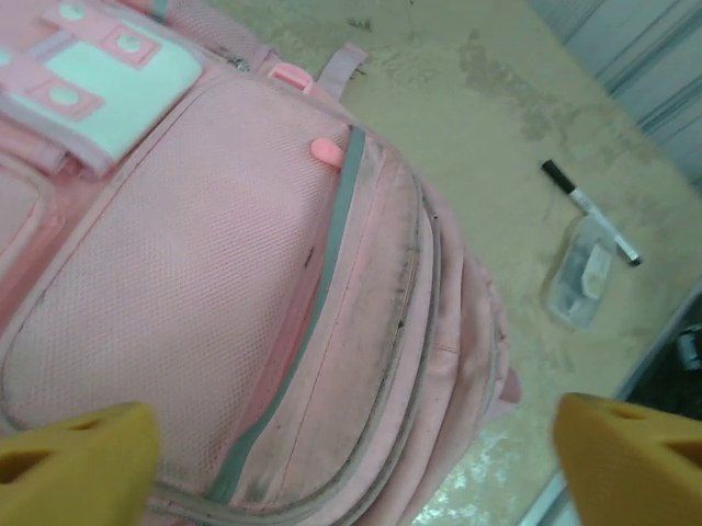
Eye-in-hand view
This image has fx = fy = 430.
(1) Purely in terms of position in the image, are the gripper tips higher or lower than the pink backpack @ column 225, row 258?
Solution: Lower.
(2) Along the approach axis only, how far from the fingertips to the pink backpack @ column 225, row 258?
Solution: About 4.1 in.
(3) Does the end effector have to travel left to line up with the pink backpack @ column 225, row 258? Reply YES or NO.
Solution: YES.
